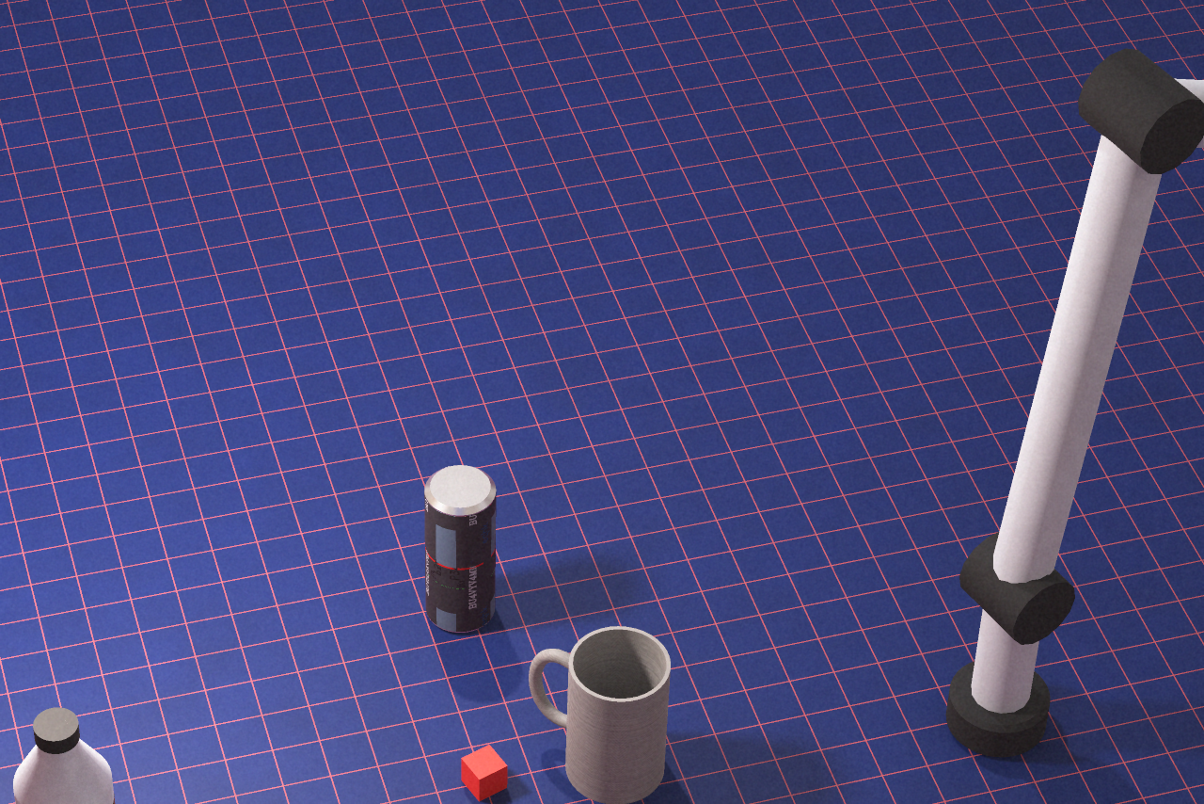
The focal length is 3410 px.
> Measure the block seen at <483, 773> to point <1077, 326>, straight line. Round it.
55 cm
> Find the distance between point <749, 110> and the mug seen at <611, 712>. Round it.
83 cm
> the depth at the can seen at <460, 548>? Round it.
253 cm
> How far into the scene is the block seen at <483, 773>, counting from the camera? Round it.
247 cm
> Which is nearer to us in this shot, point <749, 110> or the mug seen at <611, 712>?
The mug seen at <611, 712>
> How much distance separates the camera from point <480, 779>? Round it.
246 cm
